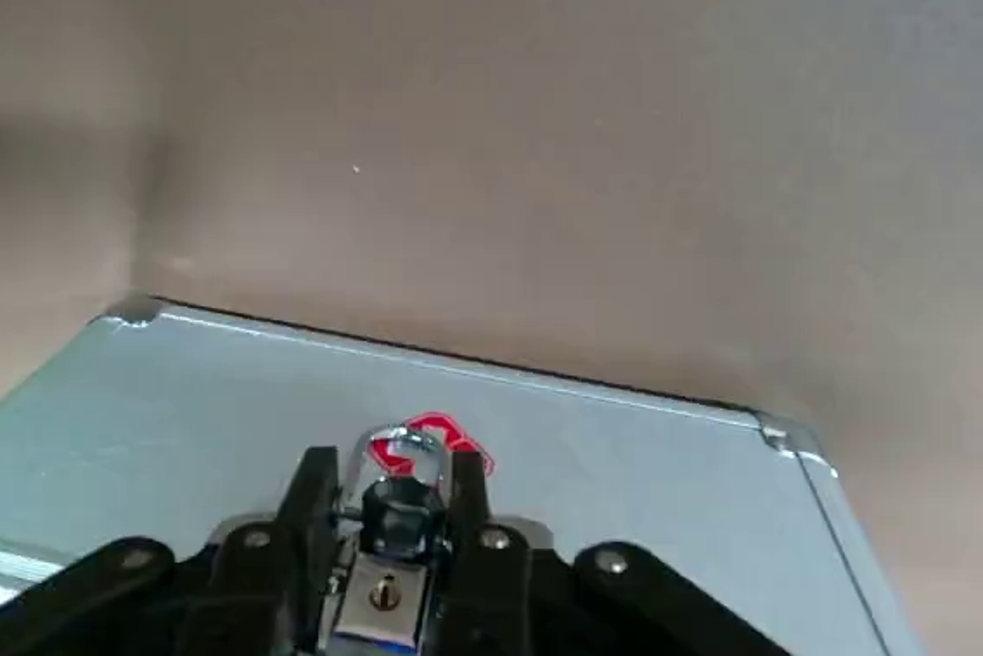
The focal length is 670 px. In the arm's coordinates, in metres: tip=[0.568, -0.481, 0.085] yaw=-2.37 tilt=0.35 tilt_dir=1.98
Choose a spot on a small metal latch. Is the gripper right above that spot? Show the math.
Small metal latch: at (381, 604)
Where the gripper would land: (396, 485)
Offset right in the picture ≈ 0.004 m
Offset up in the picture ≈ 0.003 m
Picture right, in the arm's axes = (cos(yaw), sin(yaw)) = (cos(-2.37), sin(-2.37)) = (-0.717, -0.697)
Picture up, in the arm's axes = (-sin(yaw), cos(yaw)) = (0.697, -0.717)
Move = offset right * picture right + offset up * picture up = 0.004 * (-0.717, -0.697) + 0.003 * (0.697, -0.717) = (-0.001, -0.005) m
Goal = tip + move = (0.568, -0.481) + (-0.001, -0.005) = (0.567, -0.486) m
Length of the move = sqrt((-0.001)^2 + (-0.005)^2) = 0.005 m
Lined up (within 0.02 m)? 0.005 < 0.02, so yes
